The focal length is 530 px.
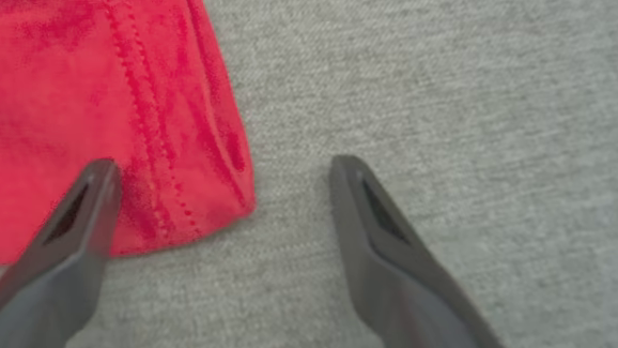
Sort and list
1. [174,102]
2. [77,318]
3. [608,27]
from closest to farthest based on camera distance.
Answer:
[77,318]
[174,102]
[608,27]

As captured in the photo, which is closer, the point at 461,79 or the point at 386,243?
the point at 386,243

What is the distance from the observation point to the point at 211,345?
0.09 meters

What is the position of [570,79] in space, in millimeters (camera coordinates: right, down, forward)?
(52, -19, 118)

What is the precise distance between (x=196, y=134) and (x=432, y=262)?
4.7 centimetres

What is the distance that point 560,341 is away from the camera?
0.10 meters

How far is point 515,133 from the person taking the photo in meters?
0.11

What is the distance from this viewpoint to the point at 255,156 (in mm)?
104

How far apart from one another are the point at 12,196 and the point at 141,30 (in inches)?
1.66

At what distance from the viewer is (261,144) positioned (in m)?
0.10

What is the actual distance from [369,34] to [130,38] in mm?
51

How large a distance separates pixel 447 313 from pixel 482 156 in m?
0.04

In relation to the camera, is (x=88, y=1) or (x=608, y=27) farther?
(x=608, y=27)

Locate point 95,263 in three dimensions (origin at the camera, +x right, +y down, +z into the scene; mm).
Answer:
(-35, 15, 84)

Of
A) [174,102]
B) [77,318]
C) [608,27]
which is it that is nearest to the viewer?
[77,318]

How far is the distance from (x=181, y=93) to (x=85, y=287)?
0.134ft

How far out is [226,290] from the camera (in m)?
0.10

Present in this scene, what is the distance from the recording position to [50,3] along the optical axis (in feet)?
0.33

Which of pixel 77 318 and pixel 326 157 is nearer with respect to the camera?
pixel 77 318

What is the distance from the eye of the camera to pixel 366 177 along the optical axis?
10.0 centimetres

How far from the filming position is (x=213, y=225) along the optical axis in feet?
0.32

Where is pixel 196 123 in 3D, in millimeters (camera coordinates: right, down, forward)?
(-22, -10, 100)
